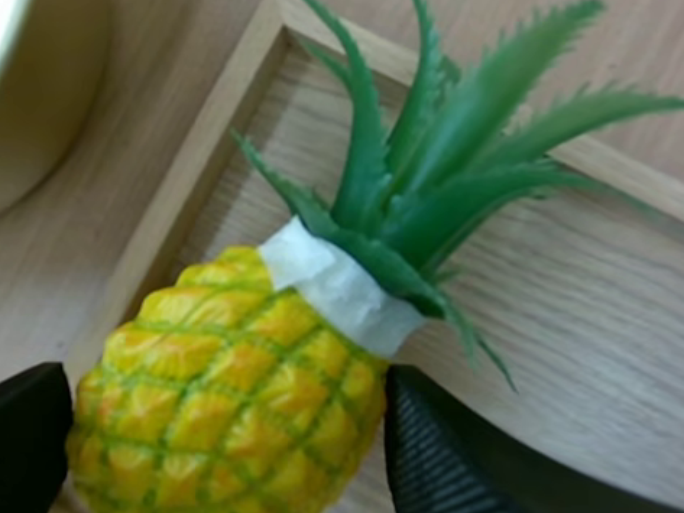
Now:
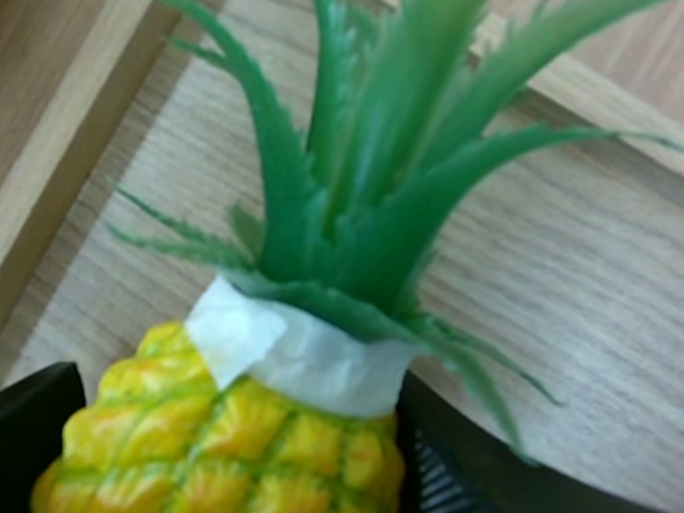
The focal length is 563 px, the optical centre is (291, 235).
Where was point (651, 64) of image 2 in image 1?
[644, 127]
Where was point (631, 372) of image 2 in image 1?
[653, 384]
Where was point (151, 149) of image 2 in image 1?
[235, 216]
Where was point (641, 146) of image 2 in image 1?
[638, 195]
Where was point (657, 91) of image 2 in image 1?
[651, 148]
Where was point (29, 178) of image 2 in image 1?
[145, 245]
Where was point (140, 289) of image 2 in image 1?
hidden
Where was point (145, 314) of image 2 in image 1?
hidden
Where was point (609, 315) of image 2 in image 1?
[629, 336]
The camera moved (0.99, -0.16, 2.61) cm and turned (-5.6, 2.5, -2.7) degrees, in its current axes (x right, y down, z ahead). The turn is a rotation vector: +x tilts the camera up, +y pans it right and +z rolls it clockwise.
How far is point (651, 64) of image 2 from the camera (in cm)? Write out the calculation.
Match in image 1: (644, 127)
Lens distortion: small
Without the rotation = (644, 127) rotated by (5.6, -2.5, 2.7) degrees = (624, 89)
Parallax in x = 624 - 651 = -27 px
Pixels from centre = 624 - 291 = 333 px
Depth = (focal length × move right - pixels from centre × move ahead) / parallax = (563 × 0.99 - 333 × 2.61) / (-27) = (557.37 - 869.13) / (-27) = -311.76 / (-27) = 11.5 cm
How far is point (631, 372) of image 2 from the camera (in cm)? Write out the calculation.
Match in image 1: (653, 384)
Lens distortion: small
Without the rotation = (653, 384) rotated by (5.6, -2.5, 2.7) degrees = (606, 339)
Parallax in y = 339 - 372 = -33 px
Pixels from centre = 339 - 235 = 104 px
Depth = (focal length × move down - pixels from centre × move ahead) / parallax = (563 × (-0.16) - 104 × 2.61) / (-33) = (-90.08 - 271.44) / (-33) = -361.52 / (-33) = 11.0 cm
